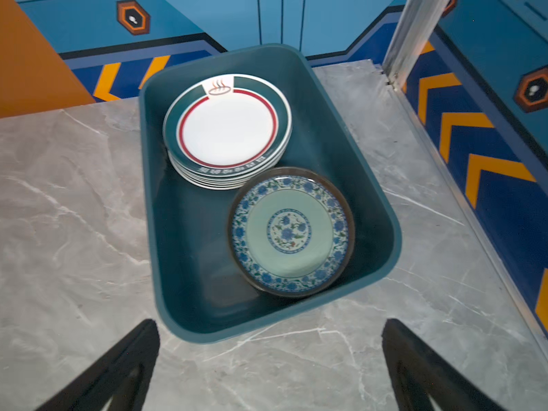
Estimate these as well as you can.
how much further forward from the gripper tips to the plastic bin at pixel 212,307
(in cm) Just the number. 12.5
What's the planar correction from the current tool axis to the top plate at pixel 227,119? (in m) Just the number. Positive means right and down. -0.068, -0.035
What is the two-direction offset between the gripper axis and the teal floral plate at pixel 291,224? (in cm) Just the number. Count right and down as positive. 2.5, 6.6
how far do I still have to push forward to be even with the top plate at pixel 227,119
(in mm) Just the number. 307
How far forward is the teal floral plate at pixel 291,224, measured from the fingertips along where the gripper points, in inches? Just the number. 7.2
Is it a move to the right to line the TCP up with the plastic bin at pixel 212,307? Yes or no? no
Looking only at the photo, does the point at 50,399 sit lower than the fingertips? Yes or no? yes
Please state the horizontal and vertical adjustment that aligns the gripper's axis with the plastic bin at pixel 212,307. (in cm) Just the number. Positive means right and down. -6.9, 13.5
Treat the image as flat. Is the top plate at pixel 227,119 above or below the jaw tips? above
